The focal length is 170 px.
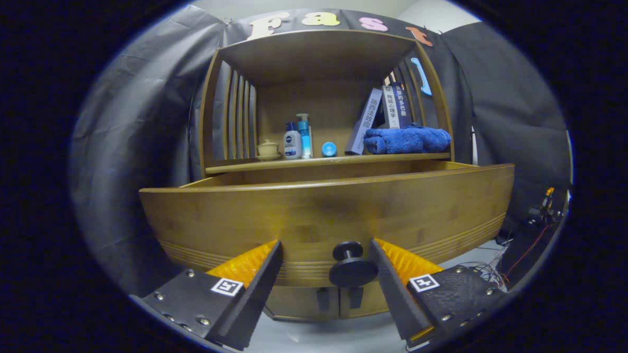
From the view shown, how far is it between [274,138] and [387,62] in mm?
539

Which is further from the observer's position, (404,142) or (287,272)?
(404,142)

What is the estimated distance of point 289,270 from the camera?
0.15m

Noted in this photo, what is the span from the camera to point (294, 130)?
55.3 cm

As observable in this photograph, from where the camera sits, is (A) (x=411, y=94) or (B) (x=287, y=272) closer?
(B) (x=287, y=272)

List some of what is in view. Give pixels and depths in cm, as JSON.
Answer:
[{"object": "top shelf", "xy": [316, 51], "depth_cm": 38.2}, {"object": "countertop", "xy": [322, 161], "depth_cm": 30.8}, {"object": "blue pump bottle", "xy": [304, 135], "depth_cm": 57.1}, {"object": "folded blue towel", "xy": [408, 139], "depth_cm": 28.3}, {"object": "small lidded cup", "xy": [269, 149], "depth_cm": 55.5}, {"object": "dark round knob", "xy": [352, 264], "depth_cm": 10.7}]

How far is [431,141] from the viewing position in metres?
0.28

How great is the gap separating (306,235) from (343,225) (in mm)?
34

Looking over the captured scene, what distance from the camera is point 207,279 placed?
0.07m

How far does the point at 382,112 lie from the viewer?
495 millimetres

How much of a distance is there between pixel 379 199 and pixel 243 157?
1.585 ft

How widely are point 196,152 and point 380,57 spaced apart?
834 millimetres

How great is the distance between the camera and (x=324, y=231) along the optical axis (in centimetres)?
14.3

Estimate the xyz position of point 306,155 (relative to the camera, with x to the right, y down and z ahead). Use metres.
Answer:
(-0.025, -0.082, 0.579)

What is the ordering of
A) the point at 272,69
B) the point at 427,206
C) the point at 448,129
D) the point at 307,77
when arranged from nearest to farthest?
the point at 427,206
the point at 448,129
the point at 272,69
the point at 307,77

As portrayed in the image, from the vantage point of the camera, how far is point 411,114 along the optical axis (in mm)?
424

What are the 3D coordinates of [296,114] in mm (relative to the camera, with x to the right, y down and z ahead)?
(-72, -280, 633)

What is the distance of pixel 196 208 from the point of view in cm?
14.5
